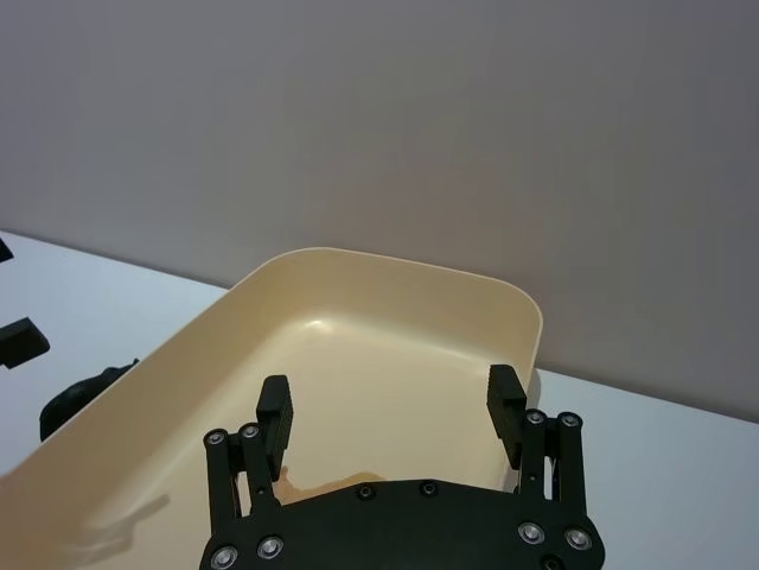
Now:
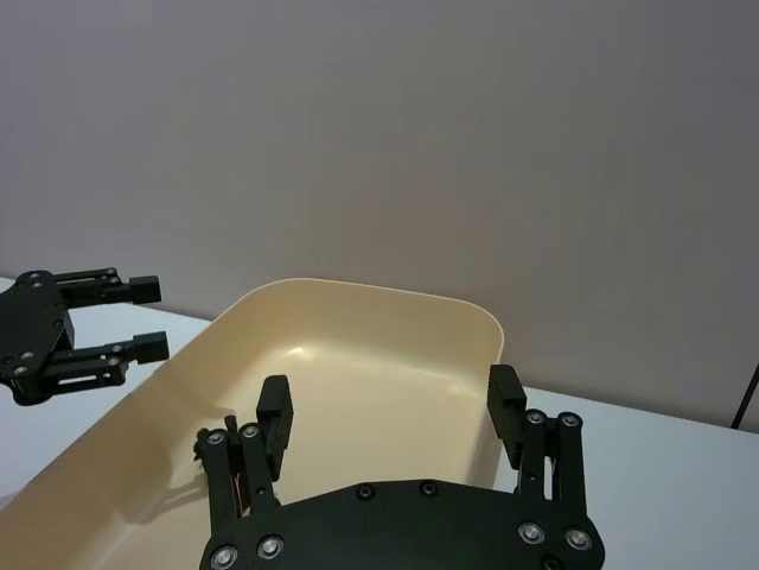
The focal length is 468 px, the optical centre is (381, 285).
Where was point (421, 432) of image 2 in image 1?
[446, 417]
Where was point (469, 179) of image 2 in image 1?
[514, 145]
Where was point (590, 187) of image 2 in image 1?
[652, 156]
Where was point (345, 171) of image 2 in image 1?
[376, 132]
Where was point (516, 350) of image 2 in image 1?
[551, 335]
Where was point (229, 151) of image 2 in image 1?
[249, 107]
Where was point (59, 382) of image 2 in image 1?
moved
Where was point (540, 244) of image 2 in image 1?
[588, 219]
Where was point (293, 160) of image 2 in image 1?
[319, 119]
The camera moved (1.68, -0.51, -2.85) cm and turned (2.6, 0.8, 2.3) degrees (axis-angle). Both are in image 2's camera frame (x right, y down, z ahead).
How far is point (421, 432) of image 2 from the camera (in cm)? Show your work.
Match in image 1: (446, 417)
Lens distortion: small
Corrected for the turn = (446, 417) rotated by (-2.6, -0.8, -2.3) degrees = (446, 437)
Shift in x = 446 - 421 = 25 px
Pixels from centre = 446 - 381 = 65 px
Depth = (focal length × move right - pixels from centre × move ahead) / shift = (468 × 1.68 - 65 × (-2.85)) / 25 = (786.24 - (-185.25)) / 25 = 971.49 / 25 = 38.9 cm
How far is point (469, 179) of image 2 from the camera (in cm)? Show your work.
Match in image 1: (514, 145)
Lens distortion: small
Corrected for the turn = (514, 145) rotated by (-2.6, -0.8, -2.3) degrees = (500, 163)
Shift in x = 500 - 469 = 31 px
Pixels from centre = 500 - 381 = 119 px
Depth = (focal length × move right - pixels from centre × move ahead) / shift = (468 × 1.68 - 119 × (-2.85)) / 31 = (786.24 - (-339.15)) / 31 = 1125.39 / 31 = 36.3 cm
